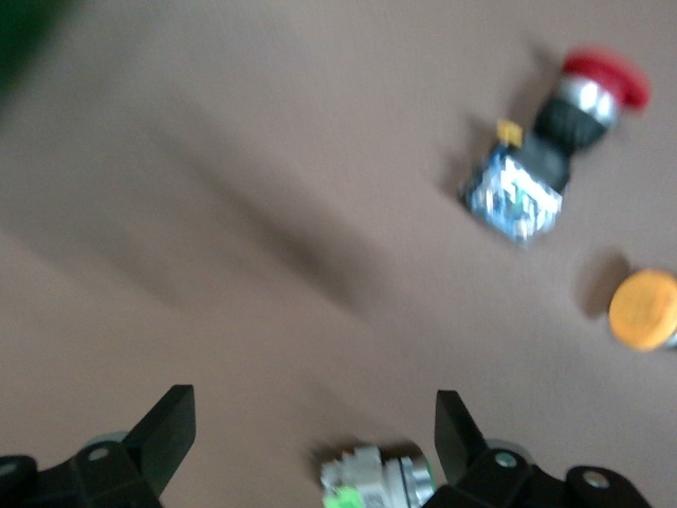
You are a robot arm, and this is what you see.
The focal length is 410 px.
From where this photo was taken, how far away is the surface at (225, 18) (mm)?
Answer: 182 mm
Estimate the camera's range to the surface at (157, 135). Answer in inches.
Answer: 7.8 in
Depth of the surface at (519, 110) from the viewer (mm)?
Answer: 191 mm
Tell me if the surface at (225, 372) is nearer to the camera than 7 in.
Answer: No
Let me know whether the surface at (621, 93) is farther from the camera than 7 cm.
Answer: Yes
